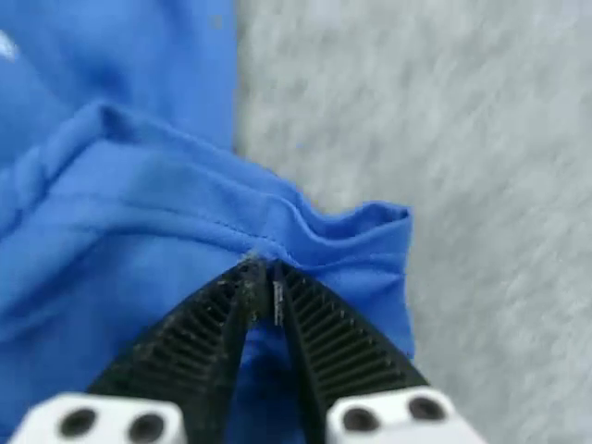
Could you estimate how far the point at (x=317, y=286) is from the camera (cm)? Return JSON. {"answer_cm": 11.6}
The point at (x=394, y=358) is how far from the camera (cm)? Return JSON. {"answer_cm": 9.3}
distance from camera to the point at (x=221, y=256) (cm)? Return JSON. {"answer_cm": 13.1}
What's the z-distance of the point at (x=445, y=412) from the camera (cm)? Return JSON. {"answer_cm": 7.6}
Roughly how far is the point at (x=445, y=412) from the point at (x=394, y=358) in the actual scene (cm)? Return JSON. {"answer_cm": 1.8}
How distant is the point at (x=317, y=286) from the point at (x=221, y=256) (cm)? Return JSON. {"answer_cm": 3.4}
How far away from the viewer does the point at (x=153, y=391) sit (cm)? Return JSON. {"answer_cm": 8.4}
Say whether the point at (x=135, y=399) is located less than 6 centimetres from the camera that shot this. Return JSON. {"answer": false}
